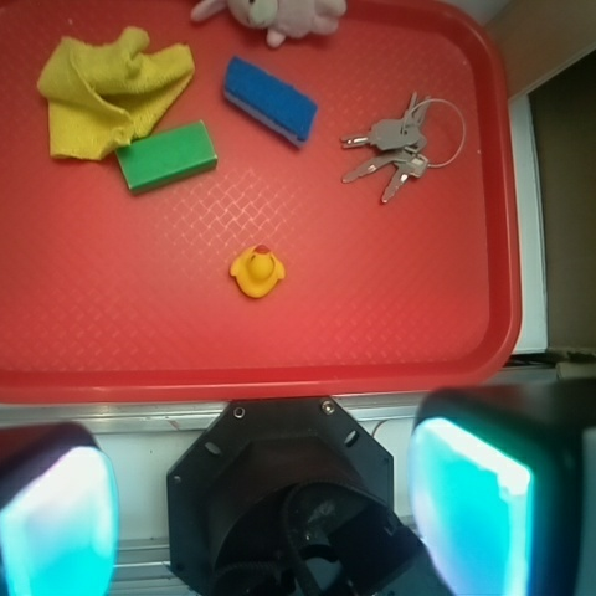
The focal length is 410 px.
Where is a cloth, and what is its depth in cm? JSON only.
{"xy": [108, 93], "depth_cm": 24.1}
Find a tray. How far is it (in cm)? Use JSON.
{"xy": [78, 323], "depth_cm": 25.7}
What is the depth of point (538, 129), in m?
0.33
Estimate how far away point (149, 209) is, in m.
0.27
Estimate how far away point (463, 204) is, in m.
0.31
